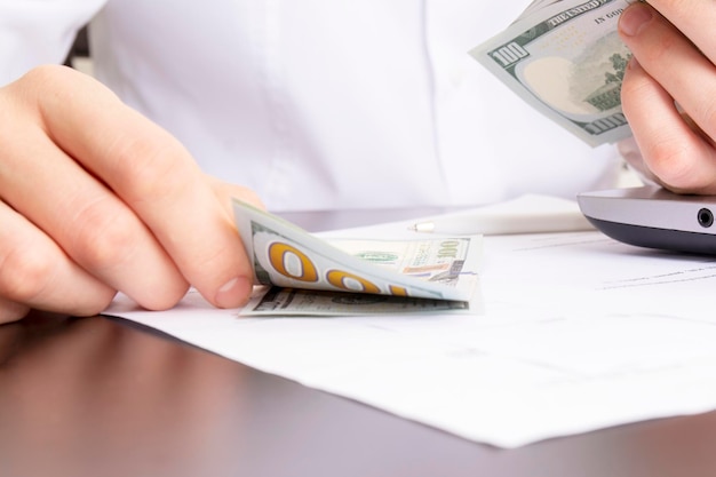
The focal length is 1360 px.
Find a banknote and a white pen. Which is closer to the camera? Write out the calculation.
Banknote: at (355, 270), depth: about 39.7 cm
White pen: at (510, 217), depth: about 60.8 cm
Comparison: 39.7 < 60.8
Closer to the camera: banknote
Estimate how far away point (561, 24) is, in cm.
52.9
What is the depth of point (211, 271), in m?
0.42
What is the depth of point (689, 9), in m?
0.49
